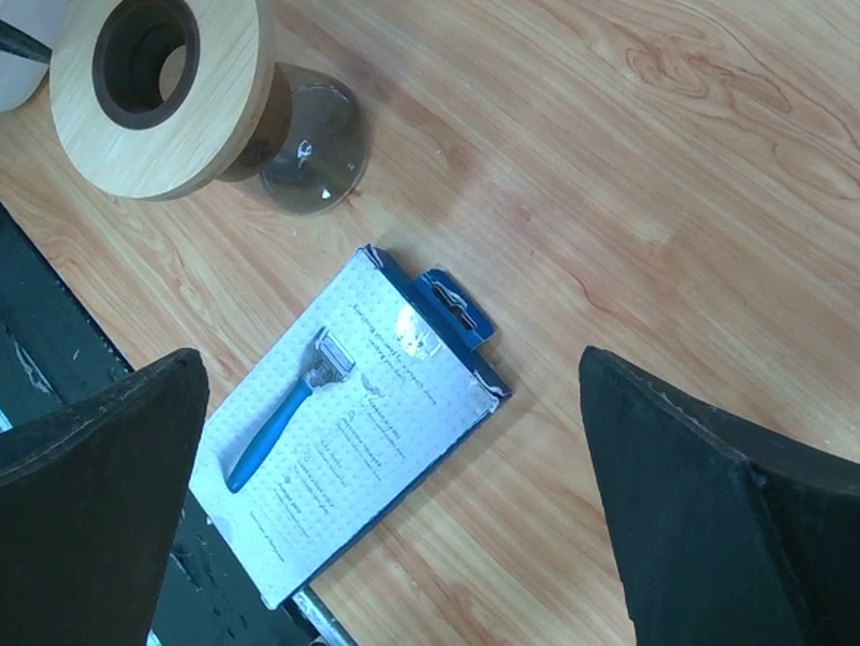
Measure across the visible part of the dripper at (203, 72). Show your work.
Real size ≈ 16.2 cm
Endpoints: (53, 58), (348, 86)
Apparent size = √((348 - 53)² + (86 - 58)²) = 296 px
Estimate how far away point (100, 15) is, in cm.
28.1
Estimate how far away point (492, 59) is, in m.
0.356
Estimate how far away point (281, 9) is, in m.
0.413
